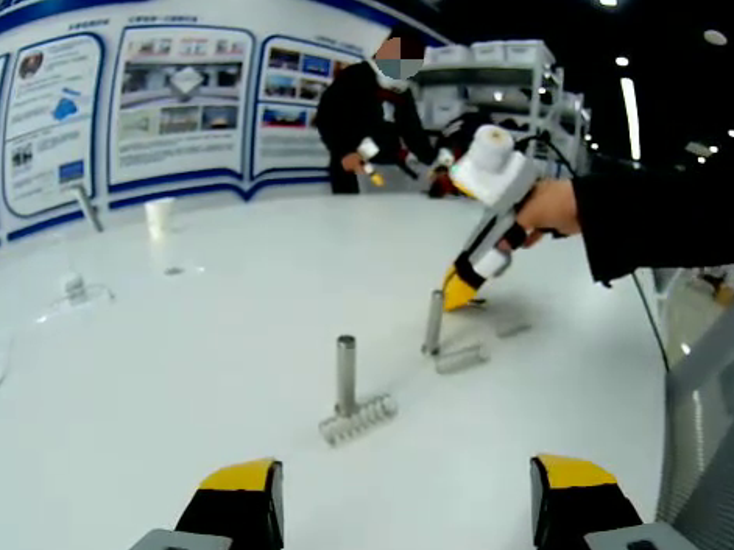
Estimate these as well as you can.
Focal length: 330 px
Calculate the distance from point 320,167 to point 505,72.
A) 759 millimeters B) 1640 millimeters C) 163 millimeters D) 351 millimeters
B
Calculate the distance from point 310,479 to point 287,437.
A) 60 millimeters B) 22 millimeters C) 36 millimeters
C
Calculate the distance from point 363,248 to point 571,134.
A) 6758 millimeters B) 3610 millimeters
B
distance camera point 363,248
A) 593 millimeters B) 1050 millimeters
A
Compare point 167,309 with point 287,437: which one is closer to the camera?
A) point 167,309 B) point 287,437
B
